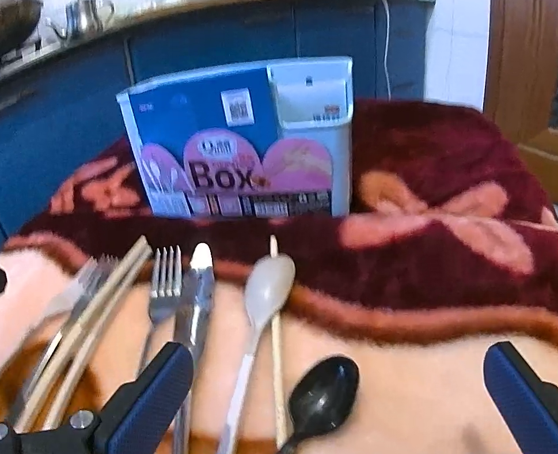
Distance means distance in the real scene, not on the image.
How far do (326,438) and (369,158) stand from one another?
278mm

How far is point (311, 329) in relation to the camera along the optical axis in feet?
0.612

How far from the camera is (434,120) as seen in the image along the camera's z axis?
42.4 cm

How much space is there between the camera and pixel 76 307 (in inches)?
9.00

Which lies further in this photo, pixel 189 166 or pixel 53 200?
pixel 53 200

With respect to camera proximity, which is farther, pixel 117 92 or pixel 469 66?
pixel 469 66

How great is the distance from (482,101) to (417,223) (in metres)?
1.363

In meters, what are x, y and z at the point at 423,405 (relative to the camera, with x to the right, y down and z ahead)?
(0.064, 0.083, 0.137)

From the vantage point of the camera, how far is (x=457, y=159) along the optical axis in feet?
1.062

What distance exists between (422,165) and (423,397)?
0.241 meters

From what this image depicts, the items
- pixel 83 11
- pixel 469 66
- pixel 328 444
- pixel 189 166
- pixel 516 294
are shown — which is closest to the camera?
pixel 328 444

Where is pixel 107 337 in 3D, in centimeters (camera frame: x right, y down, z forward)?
(-11.4, 6.9, 20.4)

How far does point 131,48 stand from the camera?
0.624 metres

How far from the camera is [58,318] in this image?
223 millimetres

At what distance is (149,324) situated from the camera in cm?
20.8

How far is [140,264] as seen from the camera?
25.2 centimetres

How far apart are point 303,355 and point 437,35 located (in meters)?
1.550

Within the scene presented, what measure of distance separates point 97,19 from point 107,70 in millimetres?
449

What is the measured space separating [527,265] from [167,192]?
28.8 cm

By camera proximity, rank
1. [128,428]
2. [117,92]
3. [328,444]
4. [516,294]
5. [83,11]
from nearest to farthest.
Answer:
1. [128,428]
2. [328,444]
3. [516,294]
4. [117,92]
5. [83,11]

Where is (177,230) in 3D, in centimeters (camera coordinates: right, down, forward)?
(-8.5, 0.3, 28.7)

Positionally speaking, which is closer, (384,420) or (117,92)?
(384,420)

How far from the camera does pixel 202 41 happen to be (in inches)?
28.52
